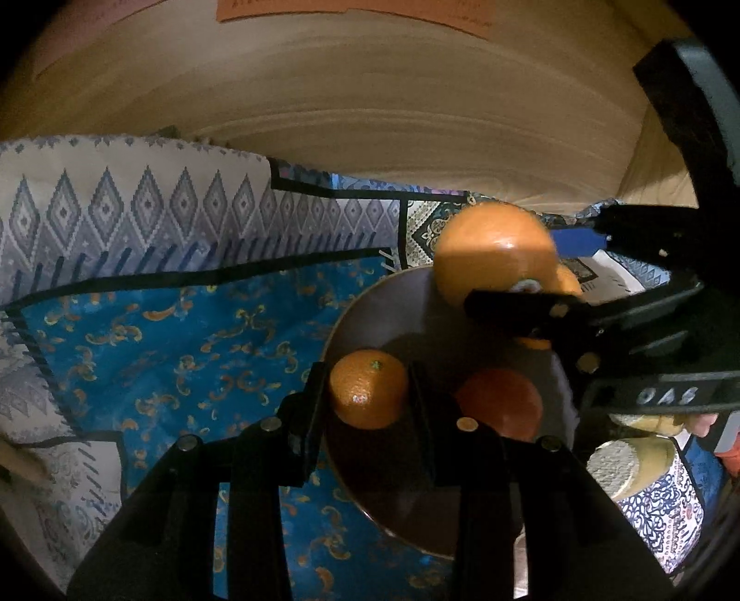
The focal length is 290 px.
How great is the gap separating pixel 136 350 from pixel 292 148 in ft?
0.560

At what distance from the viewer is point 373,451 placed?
12.3 centimetres

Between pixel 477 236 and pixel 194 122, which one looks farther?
pixel 194 122

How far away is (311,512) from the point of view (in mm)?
110

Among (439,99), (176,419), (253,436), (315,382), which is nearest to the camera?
(253,436)

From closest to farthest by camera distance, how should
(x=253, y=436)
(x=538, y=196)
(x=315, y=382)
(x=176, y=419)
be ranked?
(x=253, y=436) → (x=315, y=382) → (x=176, y=419) → (x=538, y=196)

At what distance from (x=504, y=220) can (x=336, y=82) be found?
0.149m

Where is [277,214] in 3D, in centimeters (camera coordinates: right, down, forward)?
(-5.1, -4.6, 14.6)

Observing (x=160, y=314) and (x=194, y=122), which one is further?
(x=194, y=122)

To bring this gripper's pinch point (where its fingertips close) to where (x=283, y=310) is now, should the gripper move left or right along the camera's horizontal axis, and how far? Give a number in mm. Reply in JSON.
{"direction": "left", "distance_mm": 52}

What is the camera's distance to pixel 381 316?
17.6 cm

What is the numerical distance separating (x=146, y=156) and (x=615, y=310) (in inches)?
6.77

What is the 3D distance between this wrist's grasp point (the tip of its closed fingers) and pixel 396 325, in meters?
0.053

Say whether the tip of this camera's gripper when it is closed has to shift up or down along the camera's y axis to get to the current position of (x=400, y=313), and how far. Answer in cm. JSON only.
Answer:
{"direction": "up", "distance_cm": 2.5}

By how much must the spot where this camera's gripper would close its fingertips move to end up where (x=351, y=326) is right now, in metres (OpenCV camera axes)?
(-0.011, -0.018, 0.034)

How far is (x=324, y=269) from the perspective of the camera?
0.645 feet

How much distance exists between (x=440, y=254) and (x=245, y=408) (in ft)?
0.430

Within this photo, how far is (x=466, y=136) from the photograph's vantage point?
0.210 meters

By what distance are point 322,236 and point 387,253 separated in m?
0.060

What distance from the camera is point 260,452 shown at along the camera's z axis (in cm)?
6.3

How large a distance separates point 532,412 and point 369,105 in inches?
8.67

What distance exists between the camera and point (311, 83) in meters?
0.152

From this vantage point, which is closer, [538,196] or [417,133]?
[417,133]

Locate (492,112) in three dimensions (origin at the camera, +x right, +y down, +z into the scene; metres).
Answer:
(0.108, -0.164, 0.195)

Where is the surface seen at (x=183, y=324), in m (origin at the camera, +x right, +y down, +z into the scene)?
(-0.090, 0.013, 0.115)

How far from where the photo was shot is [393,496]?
0.355ft

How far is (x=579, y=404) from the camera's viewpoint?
2.43 inches
